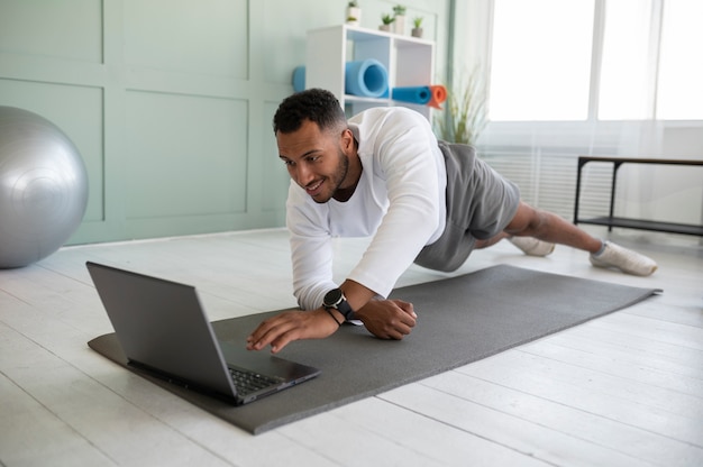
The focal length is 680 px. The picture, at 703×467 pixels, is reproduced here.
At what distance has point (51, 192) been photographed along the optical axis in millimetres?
2654

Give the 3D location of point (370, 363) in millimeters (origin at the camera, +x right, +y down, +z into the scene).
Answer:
(45, 314, 1650)

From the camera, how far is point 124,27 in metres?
3.39

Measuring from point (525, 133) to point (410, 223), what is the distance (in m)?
3.38

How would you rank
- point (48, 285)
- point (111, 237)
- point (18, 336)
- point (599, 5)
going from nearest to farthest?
point (18, 336), point (48, 285), point (111, 237), point (599, 5)

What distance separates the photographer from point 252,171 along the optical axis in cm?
410

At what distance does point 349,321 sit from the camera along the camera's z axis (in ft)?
6.54

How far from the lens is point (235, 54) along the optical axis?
3.90 metres

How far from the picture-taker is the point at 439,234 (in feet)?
7.32

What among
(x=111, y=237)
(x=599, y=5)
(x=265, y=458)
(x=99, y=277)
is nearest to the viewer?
(x=265, y=458)

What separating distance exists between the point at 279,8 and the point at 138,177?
135cm

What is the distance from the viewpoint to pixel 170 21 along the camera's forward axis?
3580mm

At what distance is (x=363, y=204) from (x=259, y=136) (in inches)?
89.5

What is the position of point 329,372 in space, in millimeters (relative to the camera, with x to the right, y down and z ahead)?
(-51, 322, 1580)

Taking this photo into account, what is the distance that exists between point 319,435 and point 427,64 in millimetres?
3566

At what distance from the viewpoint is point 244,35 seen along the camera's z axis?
3.93 meters

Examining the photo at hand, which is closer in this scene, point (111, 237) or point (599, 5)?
point (111, 237)

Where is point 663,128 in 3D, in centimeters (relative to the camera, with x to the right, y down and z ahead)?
(186, -63, 407)

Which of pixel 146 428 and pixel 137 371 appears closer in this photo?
pixel 146 428

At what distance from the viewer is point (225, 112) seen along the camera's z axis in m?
3.92

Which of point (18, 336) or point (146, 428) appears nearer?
point (146, 428)

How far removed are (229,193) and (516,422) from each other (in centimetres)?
292

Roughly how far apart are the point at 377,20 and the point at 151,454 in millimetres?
3941
